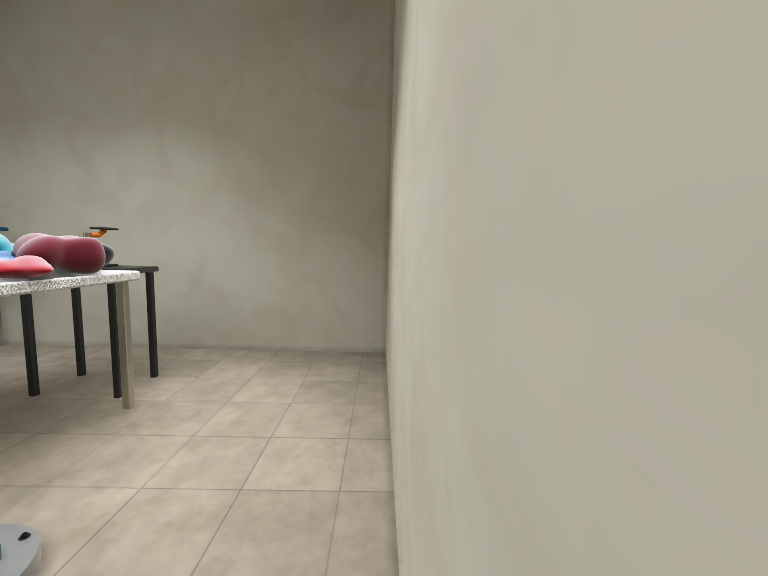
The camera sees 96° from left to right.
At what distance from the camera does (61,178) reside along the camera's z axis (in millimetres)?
2815

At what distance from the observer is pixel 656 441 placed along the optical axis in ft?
0.303

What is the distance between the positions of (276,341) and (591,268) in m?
3.065

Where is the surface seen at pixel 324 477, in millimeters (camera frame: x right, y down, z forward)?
(-231, 736, 1350)

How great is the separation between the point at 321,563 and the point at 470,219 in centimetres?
111.2

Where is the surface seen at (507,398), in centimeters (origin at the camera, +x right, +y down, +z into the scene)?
(7.0, 6.3, 19.8)

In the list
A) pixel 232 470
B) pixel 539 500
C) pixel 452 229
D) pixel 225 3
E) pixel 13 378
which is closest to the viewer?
pixel 539 500

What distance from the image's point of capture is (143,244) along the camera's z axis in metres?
2.880

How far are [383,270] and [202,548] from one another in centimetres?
218.0

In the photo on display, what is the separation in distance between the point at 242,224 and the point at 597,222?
10.045 ft

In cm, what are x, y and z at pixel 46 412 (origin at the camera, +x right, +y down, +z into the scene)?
(-175.3, 64.7, 180.7)

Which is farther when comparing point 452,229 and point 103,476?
point 103,476

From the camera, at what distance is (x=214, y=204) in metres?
2.852

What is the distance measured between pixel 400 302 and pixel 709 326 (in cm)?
109.7

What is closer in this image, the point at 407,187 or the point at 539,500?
the point at 539,500

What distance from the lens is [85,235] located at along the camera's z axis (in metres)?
2.035

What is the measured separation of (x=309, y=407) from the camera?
193.9 cm

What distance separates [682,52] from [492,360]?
0.571ft

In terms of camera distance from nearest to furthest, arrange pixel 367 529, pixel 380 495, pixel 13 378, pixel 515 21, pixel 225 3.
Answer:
pixel 515 21 < pixel 367 529 < pixel 380 495 < pixel 13 378 < pixel 225 3

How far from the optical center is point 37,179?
110.76 inches

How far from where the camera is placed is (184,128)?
9.136 feet

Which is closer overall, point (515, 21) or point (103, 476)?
point (515, 21)

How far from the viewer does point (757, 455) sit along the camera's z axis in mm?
68
